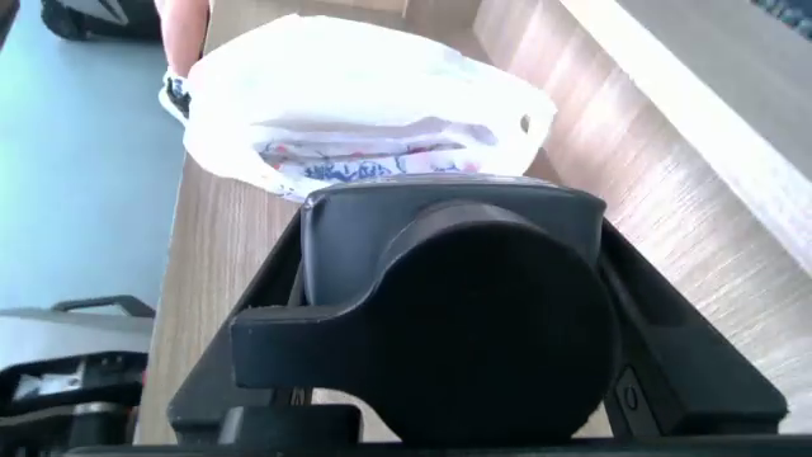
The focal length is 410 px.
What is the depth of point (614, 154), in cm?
49.8
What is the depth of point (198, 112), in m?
0.398
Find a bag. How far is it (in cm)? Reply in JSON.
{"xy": [336, 100], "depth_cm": 49.7}
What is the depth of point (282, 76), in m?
0.453
